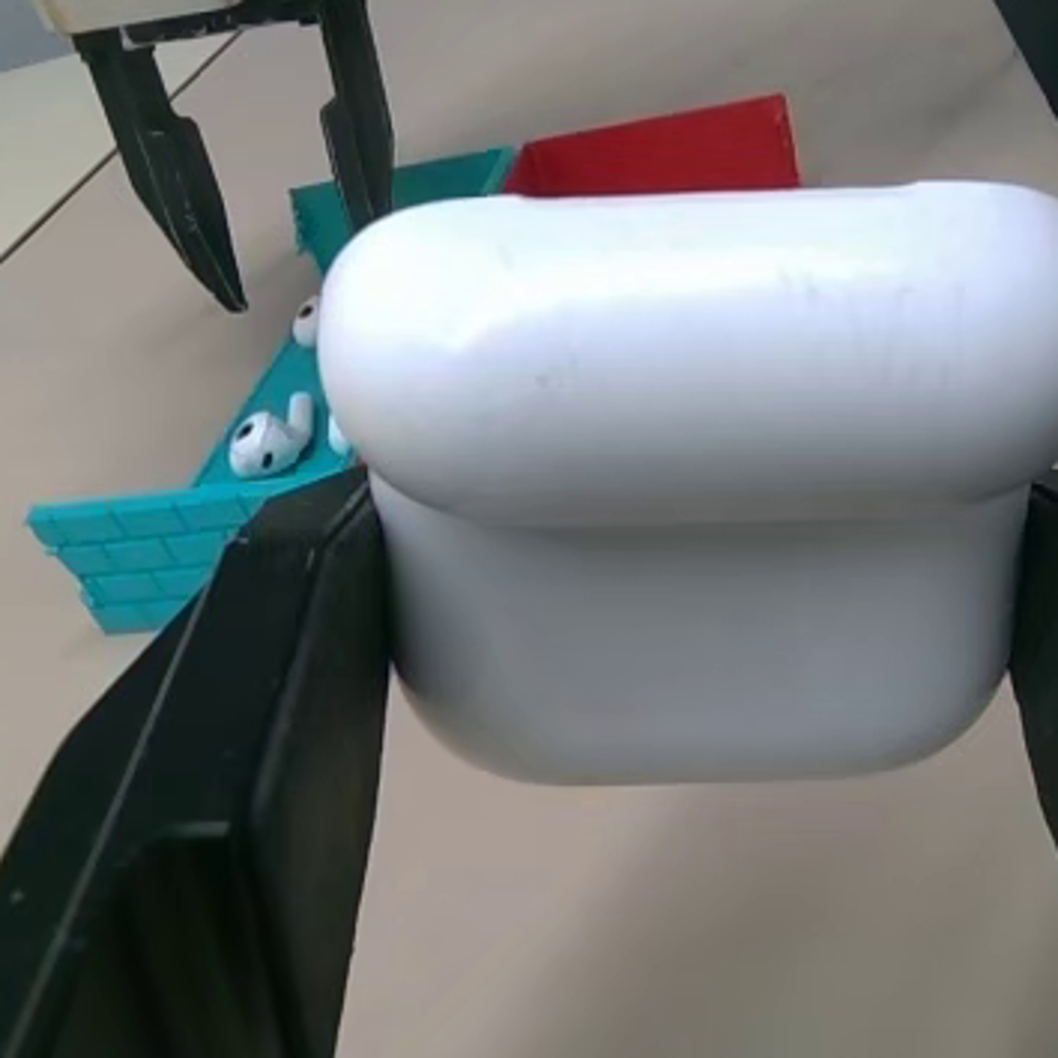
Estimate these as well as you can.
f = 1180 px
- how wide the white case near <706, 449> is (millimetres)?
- Probably around 45 millimetres.
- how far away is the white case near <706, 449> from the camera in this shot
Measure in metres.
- 0.07 metres, roughly.
